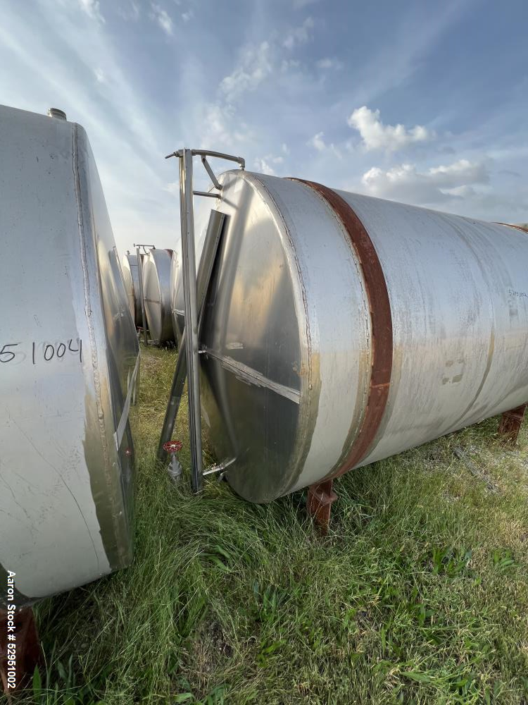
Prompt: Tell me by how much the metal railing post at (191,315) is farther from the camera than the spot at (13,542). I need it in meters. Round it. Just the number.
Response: 1.1

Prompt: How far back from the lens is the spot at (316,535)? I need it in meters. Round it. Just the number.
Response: 3.0

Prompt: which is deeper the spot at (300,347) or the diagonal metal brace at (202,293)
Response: diagonal metal brace at (202,293)

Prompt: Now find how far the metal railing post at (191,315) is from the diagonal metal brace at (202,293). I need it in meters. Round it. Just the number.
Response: 0.2

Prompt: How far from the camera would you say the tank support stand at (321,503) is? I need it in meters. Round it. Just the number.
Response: 2.9

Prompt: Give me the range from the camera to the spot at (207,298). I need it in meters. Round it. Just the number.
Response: 3.0

